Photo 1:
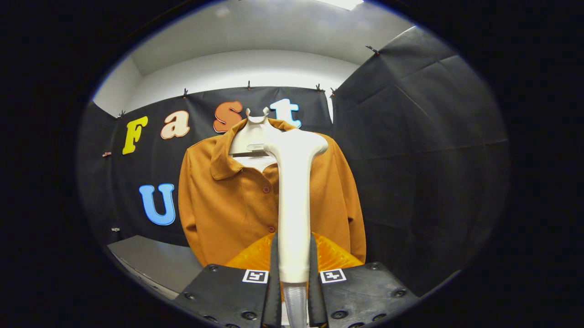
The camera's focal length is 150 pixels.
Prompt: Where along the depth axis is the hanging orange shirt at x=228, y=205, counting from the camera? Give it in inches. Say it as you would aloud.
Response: twelve inches

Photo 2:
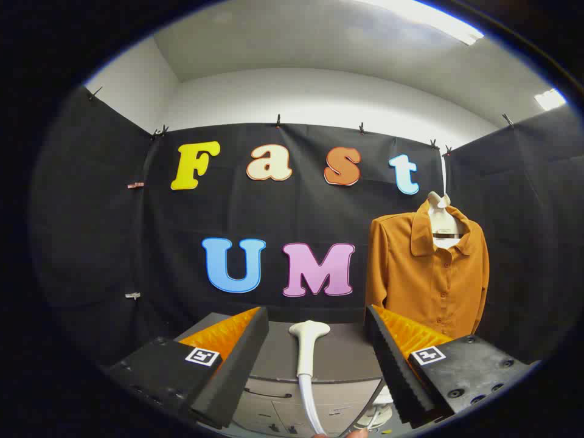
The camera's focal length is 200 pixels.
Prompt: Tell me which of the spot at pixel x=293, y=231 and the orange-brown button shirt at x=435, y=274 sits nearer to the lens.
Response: the orange-brown button shirt at x=435, y=274

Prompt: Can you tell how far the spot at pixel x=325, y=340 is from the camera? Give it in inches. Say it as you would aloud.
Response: eighteen inches

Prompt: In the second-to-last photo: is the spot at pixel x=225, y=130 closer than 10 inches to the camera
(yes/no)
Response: no

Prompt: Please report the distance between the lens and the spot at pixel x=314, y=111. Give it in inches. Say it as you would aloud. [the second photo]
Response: forty-three inches

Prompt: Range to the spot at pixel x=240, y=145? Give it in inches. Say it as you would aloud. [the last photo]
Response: thirty-nine inches

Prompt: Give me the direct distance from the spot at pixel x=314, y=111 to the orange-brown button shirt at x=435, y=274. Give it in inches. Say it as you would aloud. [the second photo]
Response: forty-seven inches

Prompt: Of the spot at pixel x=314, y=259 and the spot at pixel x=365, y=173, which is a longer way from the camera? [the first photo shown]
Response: the spot at pixel x=365, y=173

